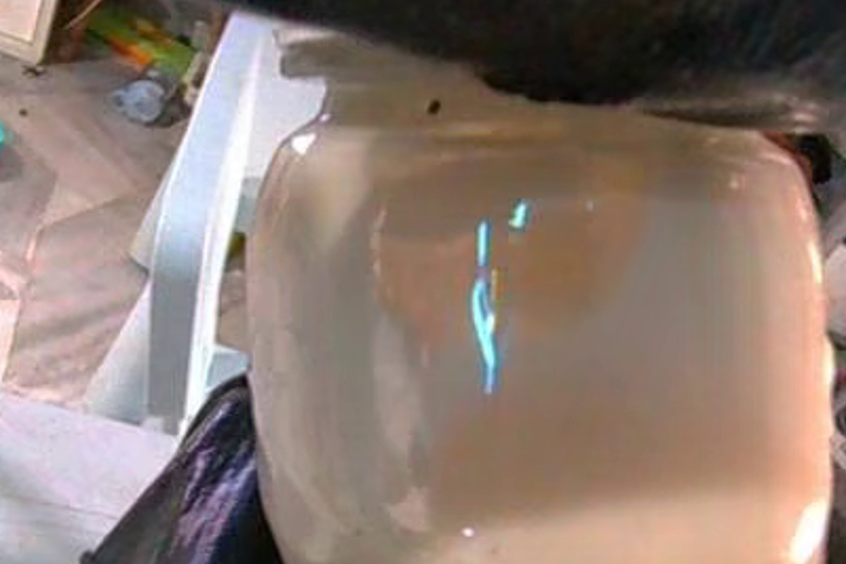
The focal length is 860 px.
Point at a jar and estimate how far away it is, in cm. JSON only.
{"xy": [541, 355], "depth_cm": 5.5}
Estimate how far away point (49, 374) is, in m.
1.094
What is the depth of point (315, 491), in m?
0.058
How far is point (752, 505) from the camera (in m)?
0.056
